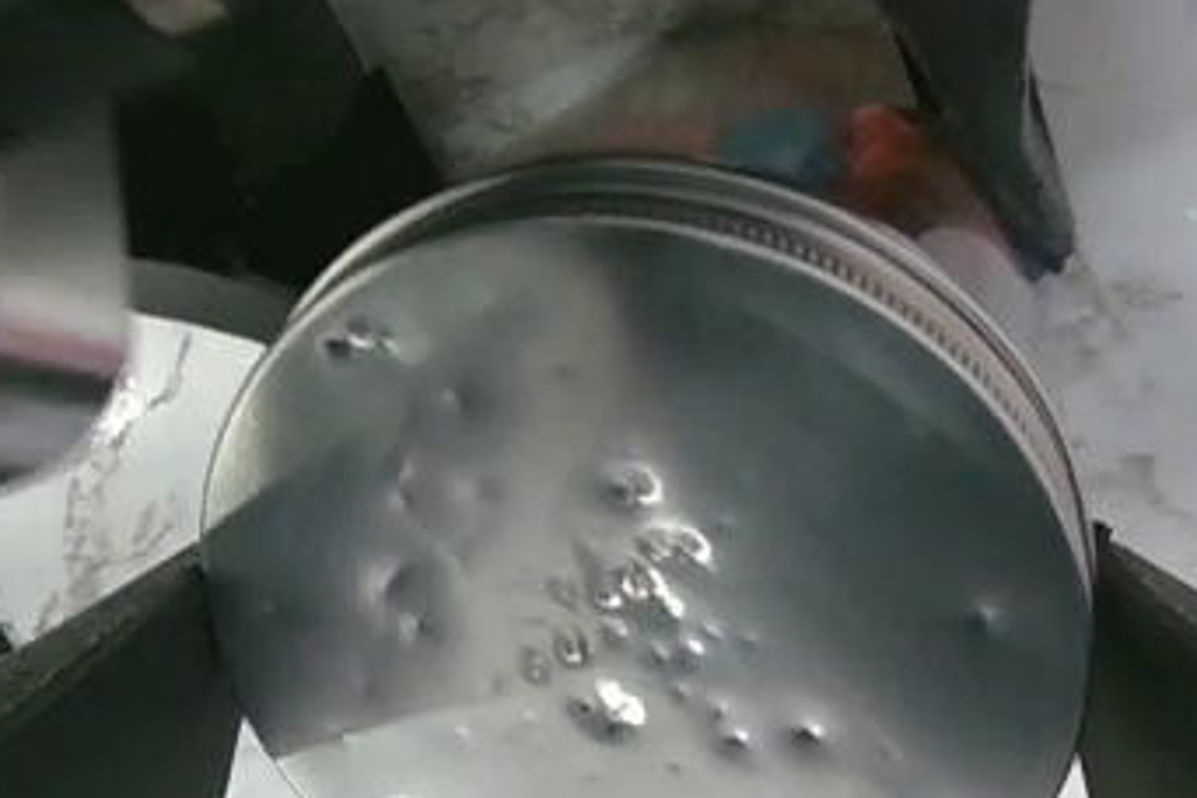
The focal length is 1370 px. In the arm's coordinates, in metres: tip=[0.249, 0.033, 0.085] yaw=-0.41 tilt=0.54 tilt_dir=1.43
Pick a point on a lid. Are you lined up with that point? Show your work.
Lid: at (652, 554)
Spot straight below the gripper: (655, 583)
Gap right in the picture ≈ 0.003 m
Gap up in the picture ≈ 0.015 m
Picture right, in the arm's axes = (cos(yaw), sin(yaw)) = (cos(-0.41), sin(-0.41)) = (0.917, -0.399)
Picture up, in the arm's axes = (-sin(yaw), cos(yaw)) = (0.399, 0.917)
Move = gap right · picture right + gap up · picture up = 0.003 · (0.917, -0.399) + 0.015 · (0.399, 0.917) = (0.009, 0.013) m
Target = tip + move = (0.249, 0.033) + (0.009, 0.013) = (0.258, 0.046) m
Length of the move = √(0.009² + 0.013²) = 0.016 m
Lined up (within 0.02 m)? 0.016 < 0.02, so yes
